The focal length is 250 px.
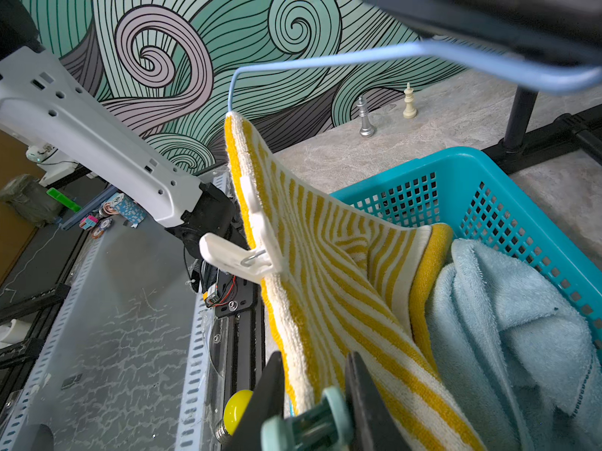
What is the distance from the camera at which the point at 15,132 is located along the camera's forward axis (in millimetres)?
252

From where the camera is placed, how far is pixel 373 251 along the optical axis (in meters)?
0.260

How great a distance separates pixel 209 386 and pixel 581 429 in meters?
0.392

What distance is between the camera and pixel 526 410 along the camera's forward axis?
0.200 meters

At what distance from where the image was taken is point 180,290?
0.487m

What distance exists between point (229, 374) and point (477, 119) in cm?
57.2

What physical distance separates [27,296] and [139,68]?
1.867ft

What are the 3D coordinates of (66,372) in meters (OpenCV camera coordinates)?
(-0.430, 0.253, 0.486)

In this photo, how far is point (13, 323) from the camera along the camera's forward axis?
0.599m

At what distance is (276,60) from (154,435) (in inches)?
24.74

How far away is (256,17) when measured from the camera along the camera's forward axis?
0.466 meters

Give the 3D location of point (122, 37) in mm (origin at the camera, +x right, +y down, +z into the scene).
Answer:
(-323, -318, 469)

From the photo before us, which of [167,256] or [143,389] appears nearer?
[143,389]

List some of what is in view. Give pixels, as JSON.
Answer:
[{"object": "light-blue wire hanger", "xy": [509, 61]}, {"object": "yellow-and-white striped towel", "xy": [333, 281]}, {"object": "white plastic clothespin", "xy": [259, 226]}]

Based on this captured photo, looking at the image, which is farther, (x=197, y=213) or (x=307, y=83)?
(x=307, y=83)

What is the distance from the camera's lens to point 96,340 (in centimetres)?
50.1

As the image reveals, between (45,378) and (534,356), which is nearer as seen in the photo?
(534,356)

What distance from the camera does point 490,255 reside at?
0.218 meters
